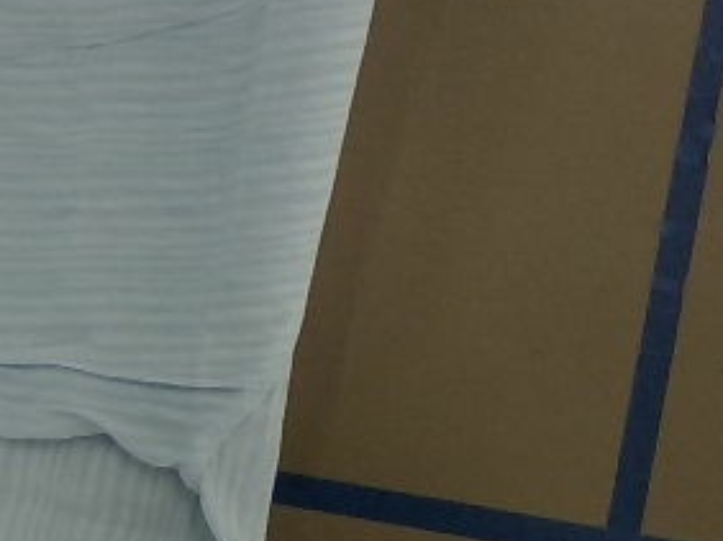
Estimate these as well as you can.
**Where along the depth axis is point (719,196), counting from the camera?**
It's 13.6 in away.

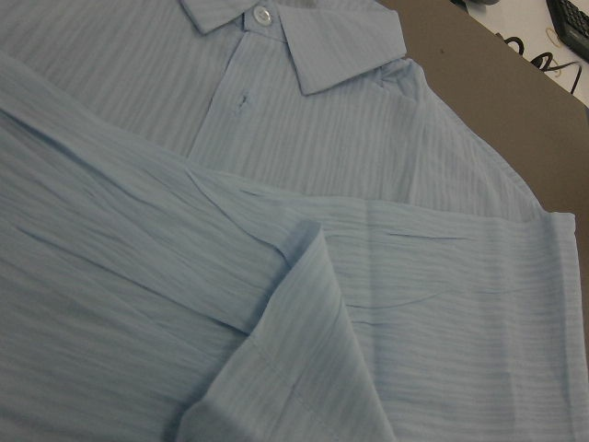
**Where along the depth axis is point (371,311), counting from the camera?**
It's 8.4 in away.

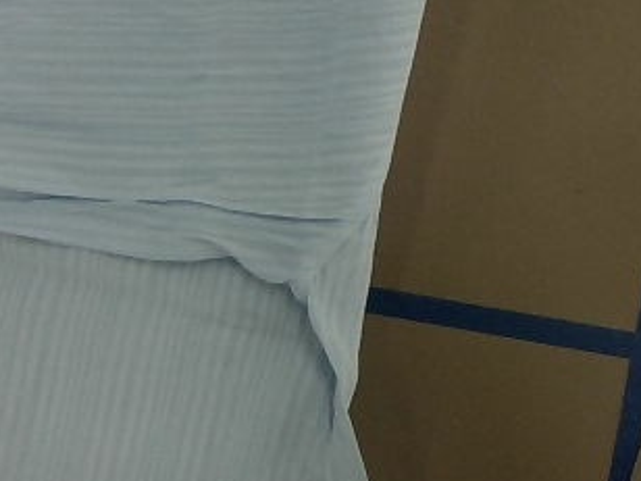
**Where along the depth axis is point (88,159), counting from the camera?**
It's 14.1 in away.

